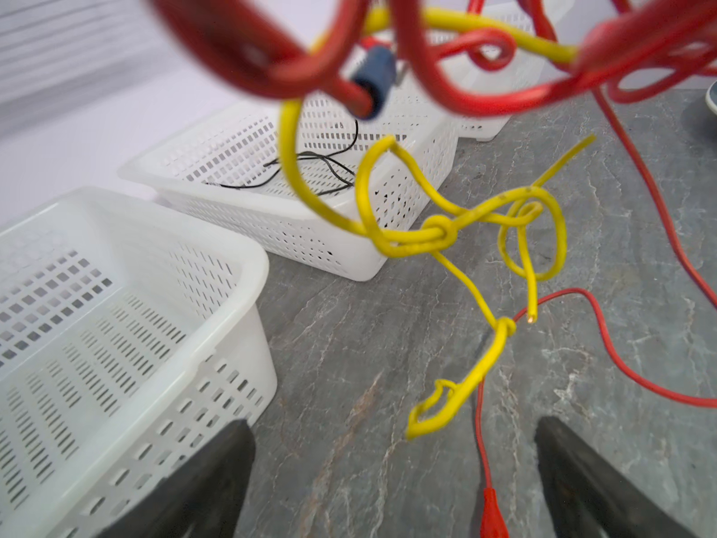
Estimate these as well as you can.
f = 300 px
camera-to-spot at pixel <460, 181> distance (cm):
34.3
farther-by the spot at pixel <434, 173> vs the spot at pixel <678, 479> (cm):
17.0
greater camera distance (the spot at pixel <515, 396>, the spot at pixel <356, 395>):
spot at pixel <356, 395>
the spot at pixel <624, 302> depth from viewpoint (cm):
19.1
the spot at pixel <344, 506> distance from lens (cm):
16.9
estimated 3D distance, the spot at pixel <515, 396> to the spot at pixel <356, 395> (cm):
10.1
